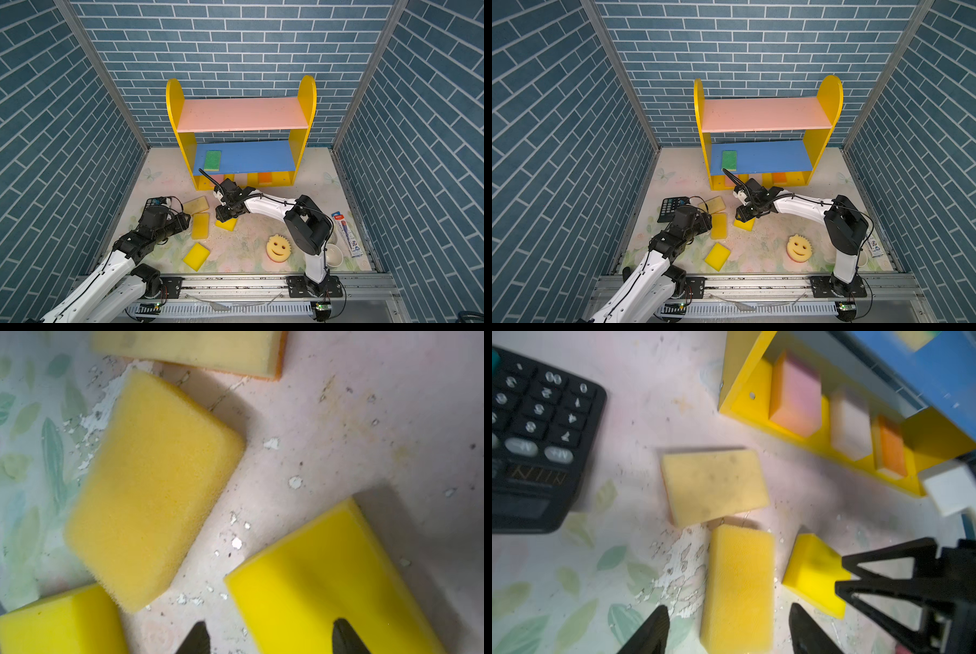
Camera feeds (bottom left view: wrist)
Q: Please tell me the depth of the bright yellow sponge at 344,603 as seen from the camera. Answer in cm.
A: about 11.5 centimetres
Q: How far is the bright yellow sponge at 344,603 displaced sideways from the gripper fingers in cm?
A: right 3.3 centimetres
